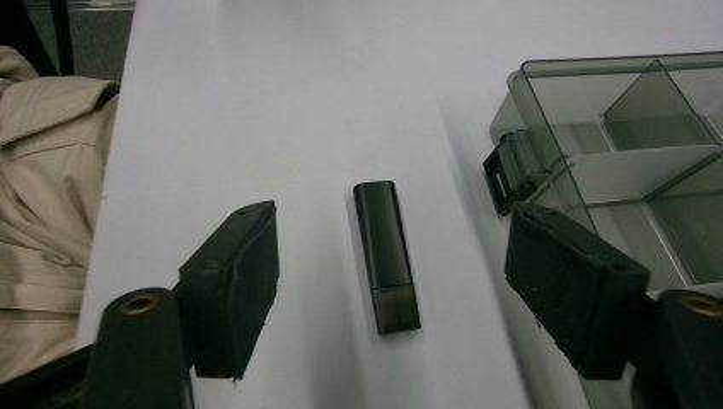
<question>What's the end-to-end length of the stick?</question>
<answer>The maximum extent of the stick is roughly 0.060 m.</answer>
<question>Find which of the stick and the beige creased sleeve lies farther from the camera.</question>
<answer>Comparing how far the stick and the beige creased sleeve are from the camera, the farther is the beige creased sleeve.</answer>
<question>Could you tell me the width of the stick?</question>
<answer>The real width of the stick is roughly 0.016 m.</answer>
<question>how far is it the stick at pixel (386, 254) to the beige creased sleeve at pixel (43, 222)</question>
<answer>Going straight from the stick to the beige creased sleeve covers 0.213 m.</answer>
